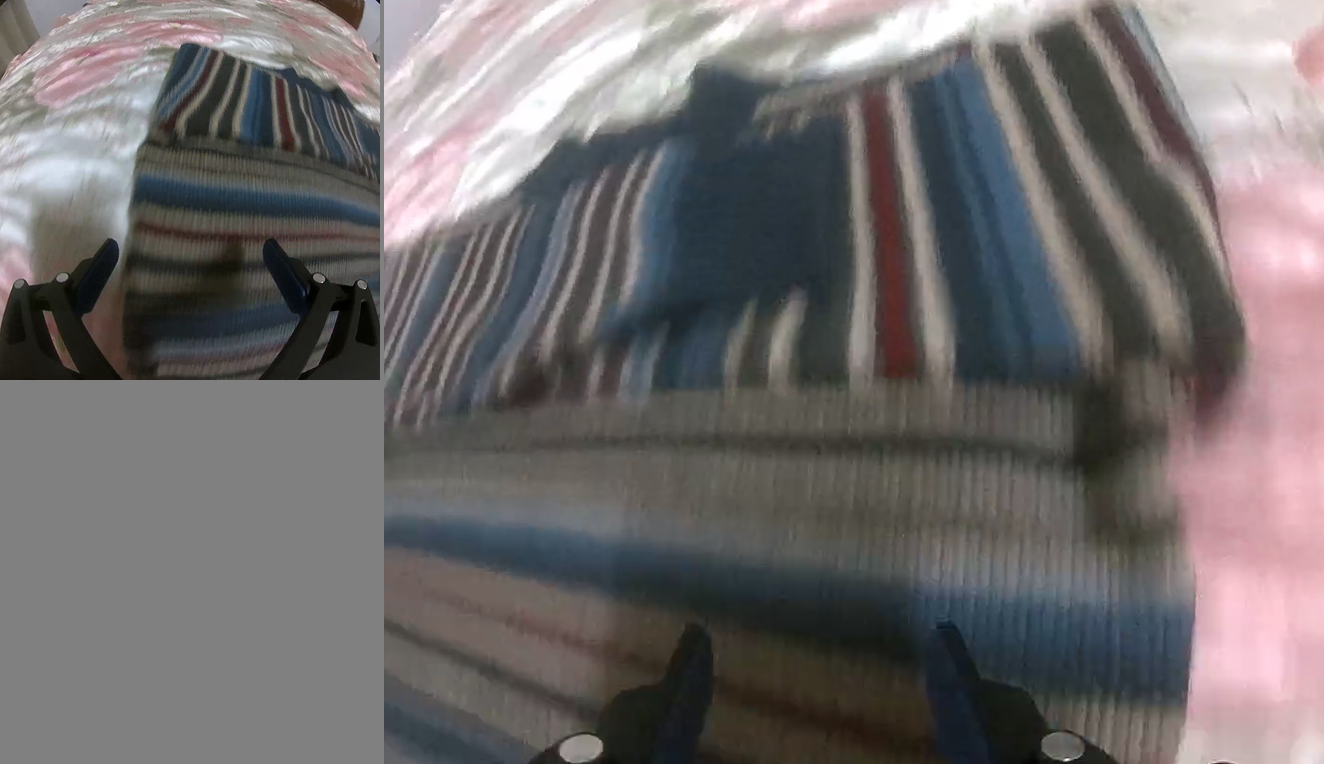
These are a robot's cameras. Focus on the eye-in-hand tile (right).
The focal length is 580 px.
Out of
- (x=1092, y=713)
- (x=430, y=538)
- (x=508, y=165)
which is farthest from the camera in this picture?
(x=508, y=165)

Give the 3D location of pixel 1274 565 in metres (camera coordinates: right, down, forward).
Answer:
(0.107, 0.040, 0.113)

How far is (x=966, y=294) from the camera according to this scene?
0.178 metres

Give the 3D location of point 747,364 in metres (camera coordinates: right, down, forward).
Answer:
(-0.037, -0.006, 0.202)

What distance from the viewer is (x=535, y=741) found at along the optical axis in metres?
0.161

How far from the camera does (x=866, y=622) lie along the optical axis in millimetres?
146

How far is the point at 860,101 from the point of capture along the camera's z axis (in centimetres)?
24.7

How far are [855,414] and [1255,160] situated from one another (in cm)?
17.5

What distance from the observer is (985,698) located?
84 mm

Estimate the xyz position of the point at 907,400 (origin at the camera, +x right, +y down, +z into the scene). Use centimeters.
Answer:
(1.6, 0.6, 17.1)

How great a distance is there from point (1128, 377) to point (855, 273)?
0.323ft

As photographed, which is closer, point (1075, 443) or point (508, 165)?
point (1075, 443)

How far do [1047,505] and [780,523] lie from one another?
78 mm

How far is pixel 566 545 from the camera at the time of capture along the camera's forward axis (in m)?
0.196

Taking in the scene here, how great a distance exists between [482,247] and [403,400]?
11.2 centimetres

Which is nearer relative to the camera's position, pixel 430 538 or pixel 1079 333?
pixel 1079 333

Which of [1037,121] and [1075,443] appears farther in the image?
[1037,121]

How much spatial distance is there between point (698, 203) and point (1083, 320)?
17.1cm

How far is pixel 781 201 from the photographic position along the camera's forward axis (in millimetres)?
228

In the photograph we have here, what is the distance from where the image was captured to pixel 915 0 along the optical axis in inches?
11.02

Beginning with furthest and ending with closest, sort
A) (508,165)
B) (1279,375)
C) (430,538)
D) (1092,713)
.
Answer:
(508,165) > (430,538) > (1279,375) > (1092,713)

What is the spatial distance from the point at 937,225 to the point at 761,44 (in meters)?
0.216

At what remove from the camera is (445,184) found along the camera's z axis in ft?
1.326
